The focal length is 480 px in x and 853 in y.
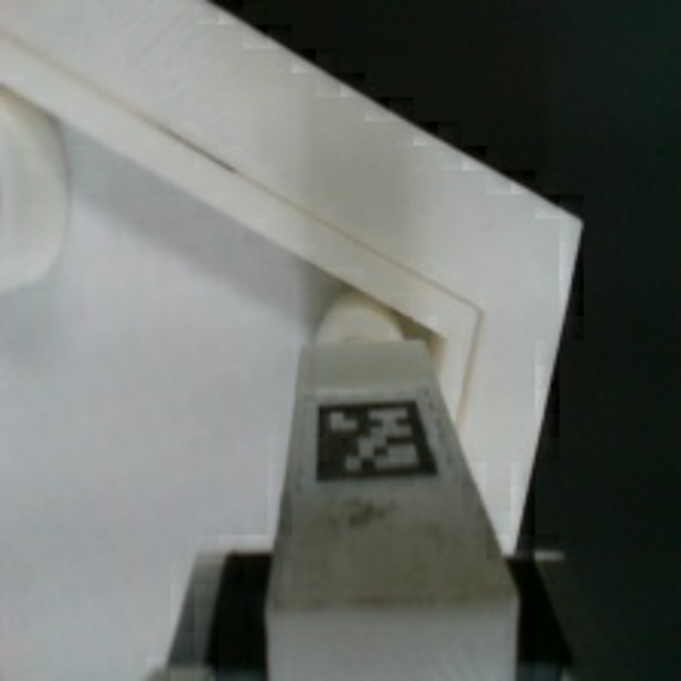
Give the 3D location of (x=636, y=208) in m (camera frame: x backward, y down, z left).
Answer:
(-0.151, -0.022, -0.091)

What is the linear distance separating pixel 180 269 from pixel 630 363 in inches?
5.74

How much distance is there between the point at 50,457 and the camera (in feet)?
0.534

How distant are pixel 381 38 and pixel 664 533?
13.1cm

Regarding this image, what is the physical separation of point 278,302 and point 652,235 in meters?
0.119

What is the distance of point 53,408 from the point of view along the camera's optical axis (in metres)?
0.161

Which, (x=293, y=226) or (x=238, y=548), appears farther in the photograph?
(x=238, y=548)

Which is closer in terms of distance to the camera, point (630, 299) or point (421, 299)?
point (421, 299)

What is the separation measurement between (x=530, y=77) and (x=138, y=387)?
137 millimetres

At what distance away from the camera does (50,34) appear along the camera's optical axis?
124mm

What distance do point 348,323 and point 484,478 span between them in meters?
0.045

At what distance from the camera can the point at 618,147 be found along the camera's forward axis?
0.149 meters

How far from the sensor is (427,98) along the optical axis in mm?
149

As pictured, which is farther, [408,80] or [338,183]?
[408,80]

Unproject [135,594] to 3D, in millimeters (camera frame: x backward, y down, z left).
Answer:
(-166, 50, 72)

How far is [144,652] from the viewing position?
0.168 metres

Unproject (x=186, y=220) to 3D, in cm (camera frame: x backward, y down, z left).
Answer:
(-15.3, -2.1, 5.1)

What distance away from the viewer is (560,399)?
0.157 m

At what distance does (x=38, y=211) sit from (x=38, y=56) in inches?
1.13

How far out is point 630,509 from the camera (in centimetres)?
16.0

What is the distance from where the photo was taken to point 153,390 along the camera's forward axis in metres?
0.159
